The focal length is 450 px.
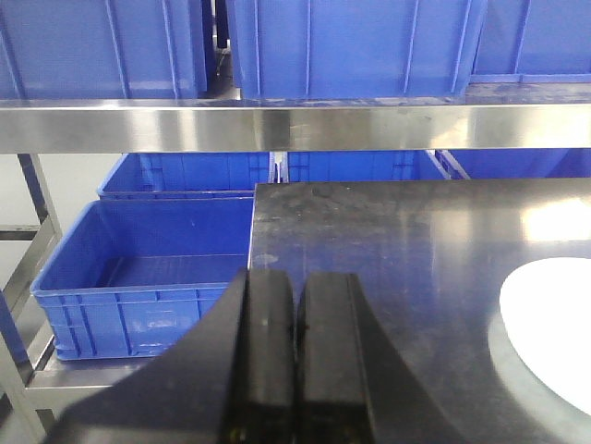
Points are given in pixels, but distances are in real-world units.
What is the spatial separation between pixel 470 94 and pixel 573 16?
21.9 cm

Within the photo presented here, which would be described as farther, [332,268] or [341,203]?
[341,203]

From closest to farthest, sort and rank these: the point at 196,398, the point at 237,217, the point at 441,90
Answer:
the point at 196,398, the point at 441,90, the point at 237,217

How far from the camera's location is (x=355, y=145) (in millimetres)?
577

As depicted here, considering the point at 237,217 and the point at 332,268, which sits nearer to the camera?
the point at 332,268

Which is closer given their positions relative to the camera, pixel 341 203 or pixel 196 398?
pixel 196 398

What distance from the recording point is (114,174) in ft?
3.955

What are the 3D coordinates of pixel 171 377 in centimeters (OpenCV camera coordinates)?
(-1.7, 2.7, 7.0)

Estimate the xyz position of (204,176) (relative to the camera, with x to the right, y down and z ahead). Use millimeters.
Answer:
(-256, -83, 1452)

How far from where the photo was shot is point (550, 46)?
68.9 cm

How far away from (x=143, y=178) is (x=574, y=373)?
1.280 m

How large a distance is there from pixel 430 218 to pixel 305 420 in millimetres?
481

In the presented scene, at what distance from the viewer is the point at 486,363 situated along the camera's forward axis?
351 mm

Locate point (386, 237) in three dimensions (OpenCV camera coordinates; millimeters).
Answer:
(110, 38, 495)

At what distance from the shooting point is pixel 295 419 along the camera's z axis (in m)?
0.076

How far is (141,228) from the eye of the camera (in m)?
1.134

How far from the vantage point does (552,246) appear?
1.584 ft

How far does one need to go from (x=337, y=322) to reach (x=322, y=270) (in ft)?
1.176

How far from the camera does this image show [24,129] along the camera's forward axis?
55.8 centimetres

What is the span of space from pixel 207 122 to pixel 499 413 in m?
0.422

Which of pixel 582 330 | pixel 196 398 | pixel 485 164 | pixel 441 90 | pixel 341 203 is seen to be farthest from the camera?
pixel 485 164

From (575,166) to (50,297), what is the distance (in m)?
1.361

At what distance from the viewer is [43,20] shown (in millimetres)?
538
